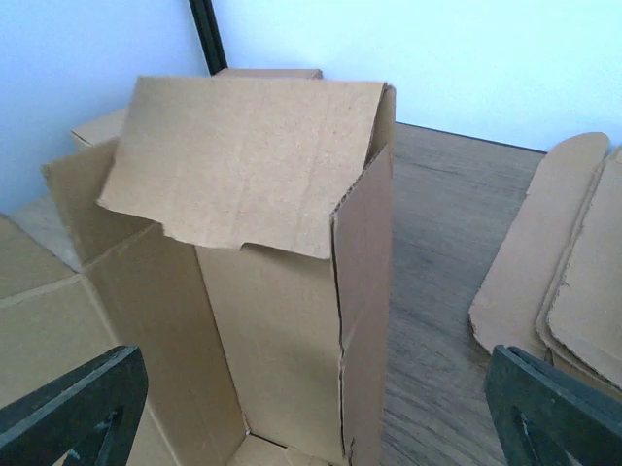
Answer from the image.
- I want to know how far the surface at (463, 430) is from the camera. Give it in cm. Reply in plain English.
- The surface at (463, 430) is at a depth of 24.5 cm.
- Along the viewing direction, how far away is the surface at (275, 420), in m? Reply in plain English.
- The depth of the surface at (275, 420) is 0.225 m.
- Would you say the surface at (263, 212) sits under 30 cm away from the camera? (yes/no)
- Yes.
